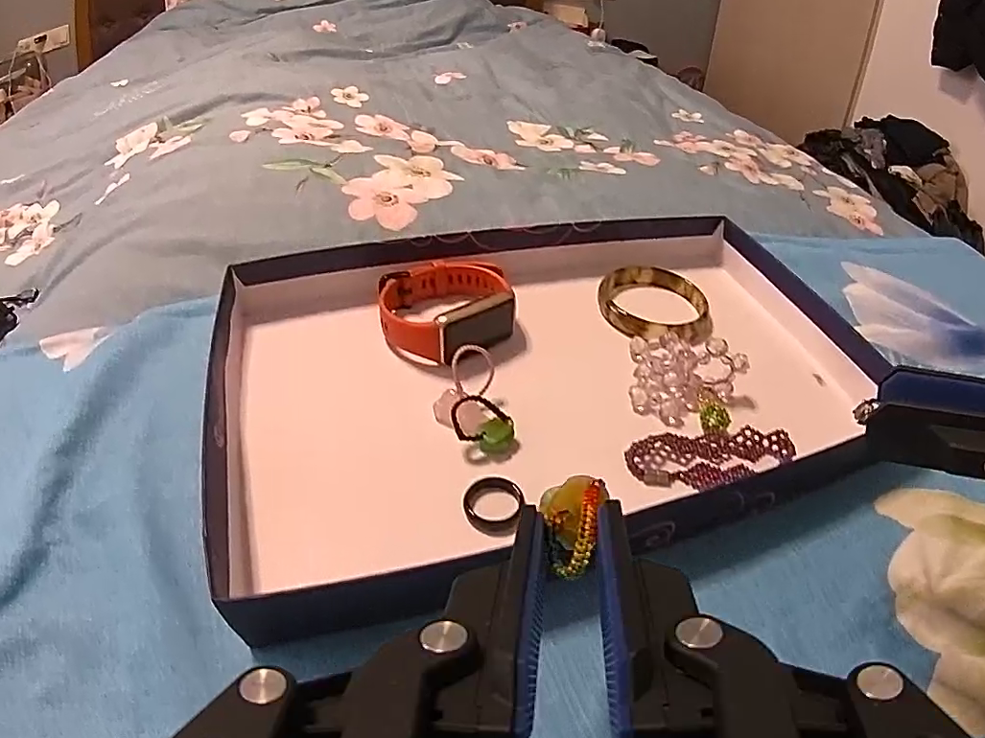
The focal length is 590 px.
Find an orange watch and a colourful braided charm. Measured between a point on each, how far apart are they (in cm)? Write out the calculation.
Orange watch: pixel (481, 321), depth ~ 26.6 cm
Colourful braided charm: pixel (567, 507), depth ~ 12.7 cm
Difference in the image plane ~ 6.5 cm
Depth difference = 26.6 - 12.7 = 13.9 cm
Distance = sqrt(difference in the image plane**2 + depth difference**2) = sqrt(6.5**2 + 13.9**2) = 15.3 cm
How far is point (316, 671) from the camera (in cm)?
15.4
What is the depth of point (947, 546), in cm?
21.8
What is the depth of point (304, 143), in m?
0.548
